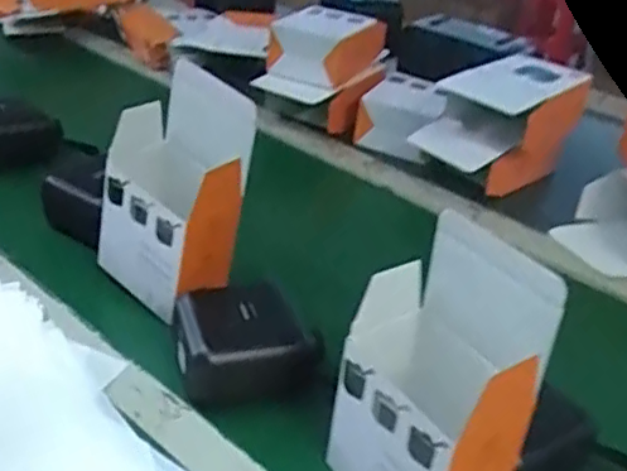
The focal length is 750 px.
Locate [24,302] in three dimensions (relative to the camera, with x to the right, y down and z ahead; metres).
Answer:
(-0.234, 0.054, 0.599)

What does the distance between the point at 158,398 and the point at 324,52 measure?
0.518m

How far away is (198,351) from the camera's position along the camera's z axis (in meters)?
0.523

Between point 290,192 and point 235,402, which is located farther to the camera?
point 290,192

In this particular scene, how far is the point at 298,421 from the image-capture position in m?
0.566

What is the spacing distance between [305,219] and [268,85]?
0.587ft

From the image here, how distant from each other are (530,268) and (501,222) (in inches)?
16.08

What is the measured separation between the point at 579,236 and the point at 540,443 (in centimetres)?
37.3

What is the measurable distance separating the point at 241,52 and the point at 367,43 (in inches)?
9.00

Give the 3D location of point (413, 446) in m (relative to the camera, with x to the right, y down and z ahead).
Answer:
(0.056, 0.118, 0.419)

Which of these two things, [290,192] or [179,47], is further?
[179,47]

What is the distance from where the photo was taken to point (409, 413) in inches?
16.42

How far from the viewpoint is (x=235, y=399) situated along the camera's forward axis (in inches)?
21.74

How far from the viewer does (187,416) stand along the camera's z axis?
52.6 cm

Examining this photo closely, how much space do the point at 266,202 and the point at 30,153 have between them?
271 mm

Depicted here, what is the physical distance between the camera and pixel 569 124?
88.7cm

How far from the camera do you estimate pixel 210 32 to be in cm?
113.9

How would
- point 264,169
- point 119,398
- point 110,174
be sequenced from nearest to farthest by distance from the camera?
1. point 119,398
2. point 110,174
3. point 264,169

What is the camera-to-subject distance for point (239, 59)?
1.082 metres

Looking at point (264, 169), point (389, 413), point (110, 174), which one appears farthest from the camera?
point (264, 169)

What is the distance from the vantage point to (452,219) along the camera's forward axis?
17.63 inches

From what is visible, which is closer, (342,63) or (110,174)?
(110,174)

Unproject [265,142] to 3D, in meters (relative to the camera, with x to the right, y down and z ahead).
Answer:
(-0.052, -0.100, 0.805)
